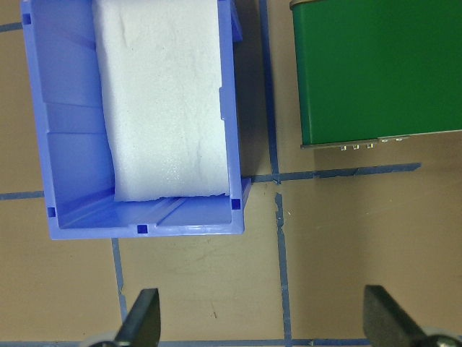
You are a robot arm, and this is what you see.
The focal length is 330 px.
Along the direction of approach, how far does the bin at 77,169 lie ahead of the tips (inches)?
8.7 inches
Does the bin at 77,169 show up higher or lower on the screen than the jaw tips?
higher
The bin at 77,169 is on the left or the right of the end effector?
left
